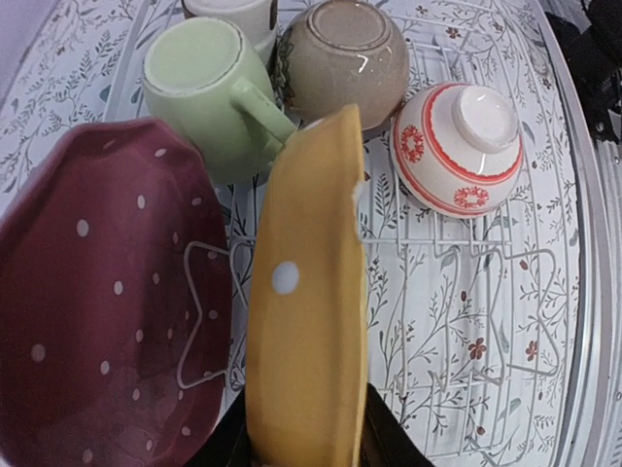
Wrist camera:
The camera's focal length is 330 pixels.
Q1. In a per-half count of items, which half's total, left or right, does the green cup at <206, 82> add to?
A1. left

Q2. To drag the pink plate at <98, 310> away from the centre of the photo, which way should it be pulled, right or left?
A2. left

